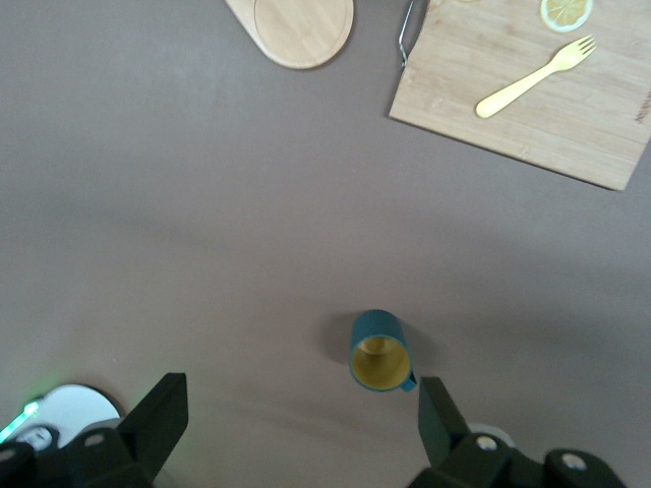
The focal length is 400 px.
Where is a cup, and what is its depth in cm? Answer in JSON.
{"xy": [380, 361], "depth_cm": 56.9}
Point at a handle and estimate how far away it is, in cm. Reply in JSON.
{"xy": [500, 99], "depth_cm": 50.1}
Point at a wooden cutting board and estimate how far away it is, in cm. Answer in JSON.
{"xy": [580, 126], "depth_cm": 50.8}
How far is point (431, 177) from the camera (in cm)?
54.8
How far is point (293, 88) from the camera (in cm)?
53.4
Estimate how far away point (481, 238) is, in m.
0.562
